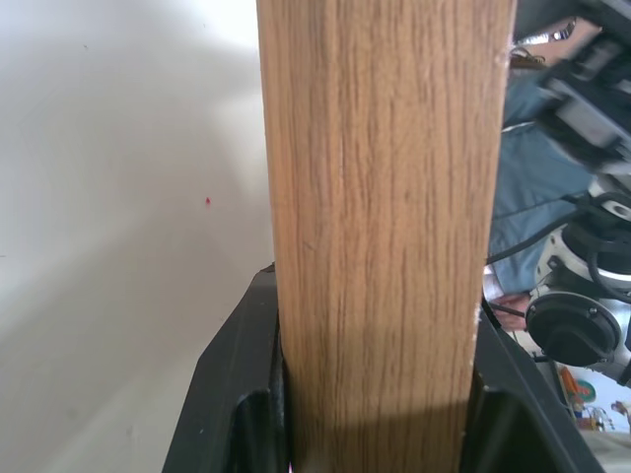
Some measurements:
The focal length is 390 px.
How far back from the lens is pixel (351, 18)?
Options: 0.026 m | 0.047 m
0.047 m
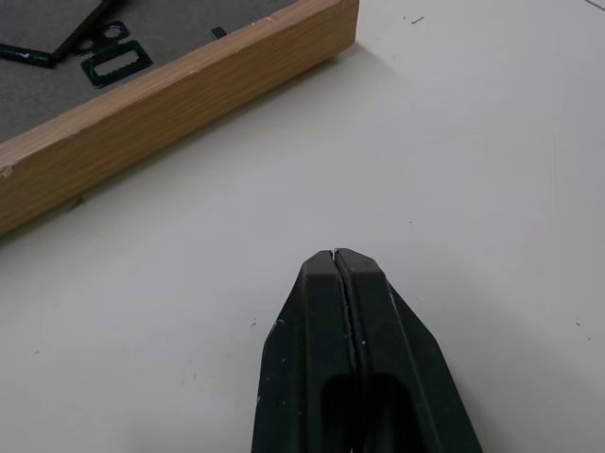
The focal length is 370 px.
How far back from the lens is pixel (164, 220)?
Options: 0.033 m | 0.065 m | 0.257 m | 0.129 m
0.129 m
